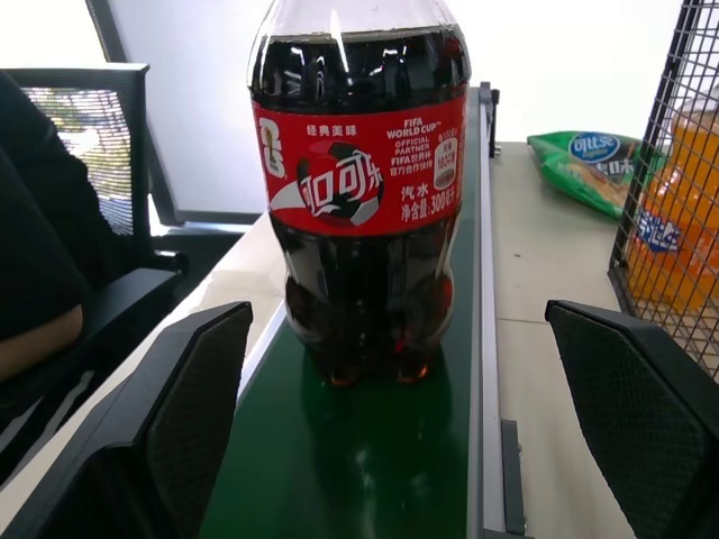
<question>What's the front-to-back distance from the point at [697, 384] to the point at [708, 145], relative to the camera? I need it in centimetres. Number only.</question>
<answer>17.5</answer>
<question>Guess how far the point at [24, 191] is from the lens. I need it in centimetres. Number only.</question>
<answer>39.7</answer>
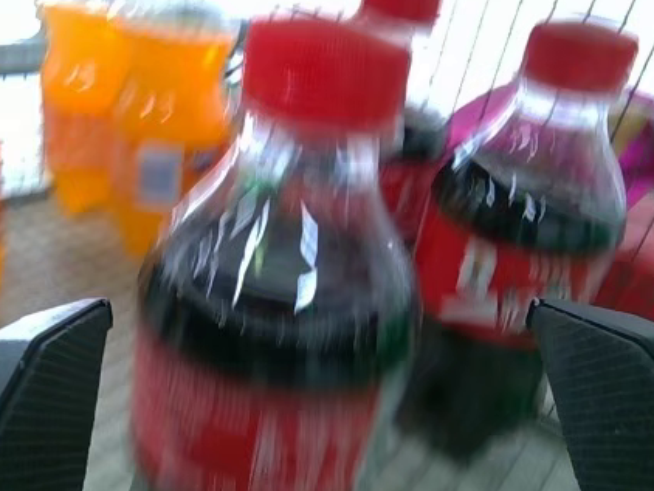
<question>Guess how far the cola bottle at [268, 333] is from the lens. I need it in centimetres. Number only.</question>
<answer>11.8</answer>
